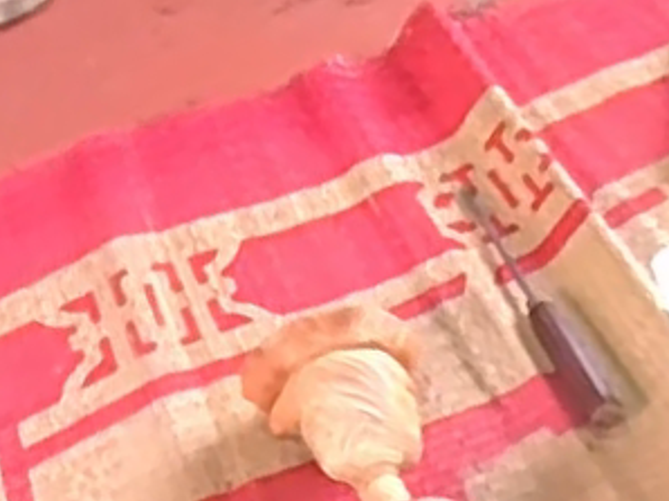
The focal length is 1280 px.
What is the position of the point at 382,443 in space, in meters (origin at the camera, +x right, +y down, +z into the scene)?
(0.029, 0.117, 0.779)

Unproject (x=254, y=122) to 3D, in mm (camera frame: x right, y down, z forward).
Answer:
(-65, -104, 1050)

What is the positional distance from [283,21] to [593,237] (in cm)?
40.2

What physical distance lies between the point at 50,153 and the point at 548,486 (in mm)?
494

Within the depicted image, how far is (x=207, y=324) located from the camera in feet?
3.052

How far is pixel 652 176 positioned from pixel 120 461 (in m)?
0.448

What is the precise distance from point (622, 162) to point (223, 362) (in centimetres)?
34.9

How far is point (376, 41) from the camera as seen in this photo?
1120 mm

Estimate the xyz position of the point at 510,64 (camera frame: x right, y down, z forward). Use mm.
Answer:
(151, -160, 1088)

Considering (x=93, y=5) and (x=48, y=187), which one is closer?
(x=48, y=187)

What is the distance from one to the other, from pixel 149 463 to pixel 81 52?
438 millimetres

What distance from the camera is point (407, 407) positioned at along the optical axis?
79.9cm

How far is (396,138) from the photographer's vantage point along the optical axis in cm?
102.7

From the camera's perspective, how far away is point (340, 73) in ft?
3.511

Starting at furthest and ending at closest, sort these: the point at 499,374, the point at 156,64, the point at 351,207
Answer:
1. the point at 156,64
2. the point at 351,207
3. the point at 499,374

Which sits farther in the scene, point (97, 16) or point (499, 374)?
point (97, 16)

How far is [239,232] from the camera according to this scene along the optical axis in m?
0.990

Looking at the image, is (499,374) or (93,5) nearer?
(499,374)

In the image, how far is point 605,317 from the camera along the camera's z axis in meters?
0.878

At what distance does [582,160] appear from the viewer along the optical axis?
1.003 metres

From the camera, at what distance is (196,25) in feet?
3.831

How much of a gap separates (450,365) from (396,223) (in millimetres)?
140

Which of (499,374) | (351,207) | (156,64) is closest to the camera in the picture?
(499,374)
